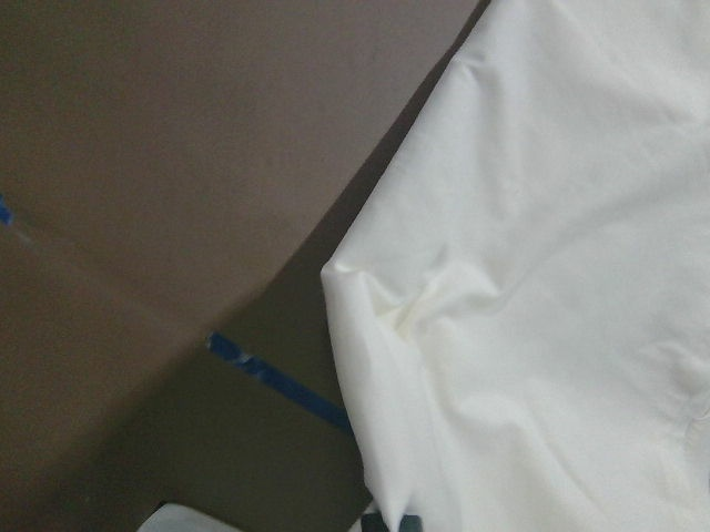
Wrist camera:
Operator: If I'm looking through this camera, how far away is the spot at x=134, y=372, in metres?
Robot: The camera is 0.258m from the spot at x=134, y=372.
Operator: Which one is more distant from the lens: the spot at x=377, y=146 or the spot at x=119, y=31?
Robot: The farther one is the spot at x=377, y=146.
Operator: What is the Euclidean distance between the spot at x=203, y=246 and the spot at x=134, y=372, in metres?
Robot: Around 0.072m.
